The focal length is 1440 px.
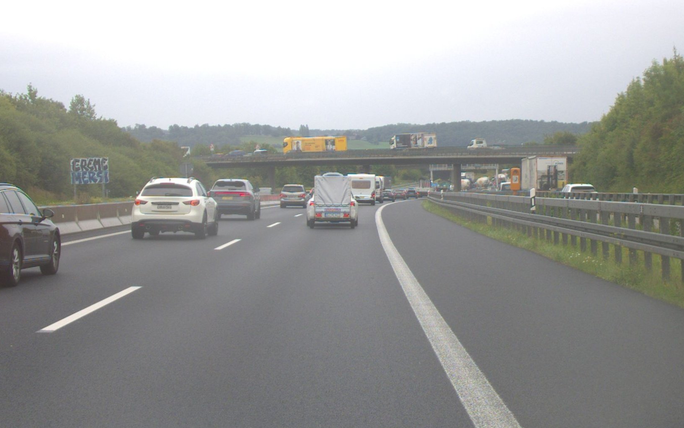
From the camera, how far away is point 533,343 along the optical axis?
1374cm

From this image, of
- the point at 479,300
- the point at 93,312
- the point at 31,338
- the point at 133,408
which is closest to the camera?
the point at 133,408

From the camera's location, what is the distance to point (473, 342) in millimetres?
13638

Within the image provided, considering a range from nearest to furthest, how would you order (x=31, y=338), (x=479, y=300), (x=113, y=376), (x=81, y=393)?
(x=81, y=393) < (x=113, y=376) < (x=31, y=338) < (x=479, y=300)

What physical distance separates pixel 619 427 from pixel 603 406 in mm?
732

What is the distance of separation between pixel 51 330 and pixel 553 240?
835 inches

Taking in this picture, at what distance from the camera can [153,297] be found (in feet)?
61.4

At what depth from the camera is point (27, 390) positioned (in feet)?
34.7

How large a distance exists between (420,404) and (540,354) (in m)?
3.15

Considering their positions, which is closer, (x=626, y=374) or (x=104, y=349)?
(x=626, y=374)

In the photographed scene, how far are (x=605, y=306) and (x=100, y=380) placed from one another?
27.7 ft

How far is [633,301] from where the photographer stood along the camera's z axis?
18572 mm

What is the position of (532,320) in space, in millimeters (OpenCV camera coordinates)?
(2112, 1165, 15946)

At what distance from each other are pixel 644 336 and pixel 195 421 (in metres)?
6.57

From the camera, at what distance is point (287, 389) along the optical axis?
1055 centimetres

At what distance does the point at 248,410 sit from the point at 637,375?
352 cm

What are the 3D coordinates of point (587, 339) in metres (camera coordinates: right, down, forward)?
(2.39, 1.22, 14.01)

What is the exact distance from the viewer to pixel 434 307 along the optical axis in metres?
17.5

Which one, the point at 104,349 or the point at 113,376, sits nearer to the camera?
the point at 113,376

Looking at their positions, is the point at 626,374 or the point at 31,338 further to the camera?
the point at 31,338

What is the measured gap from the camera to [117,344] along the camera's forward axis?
13508 mm

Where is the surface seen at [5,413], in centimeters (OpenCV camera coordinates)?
(-222, 130, 955)

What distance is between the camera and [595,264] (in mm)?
25809
